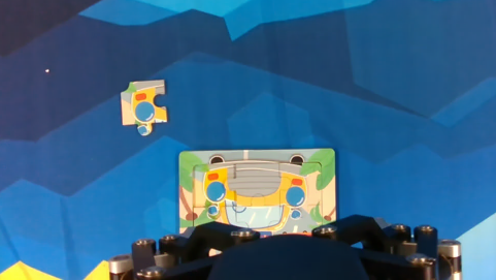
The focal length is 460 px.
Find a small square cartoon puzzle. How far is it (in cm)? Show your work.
Position in the image: (262, 190)
Edge pixels: (178, 193), (335, 191)
Size in pixels = √((335 - 178)² + (193 - 191)²) = 157 px
Physical size ≈ 14.9 cm
Depth = focal length × physical size / size in pixels = 460 × 14.9 / 157 = 43.7 cm
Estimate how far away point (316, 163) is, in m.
0.44
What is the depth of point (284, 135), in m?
0.44
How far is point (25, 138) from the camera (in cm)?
43.9
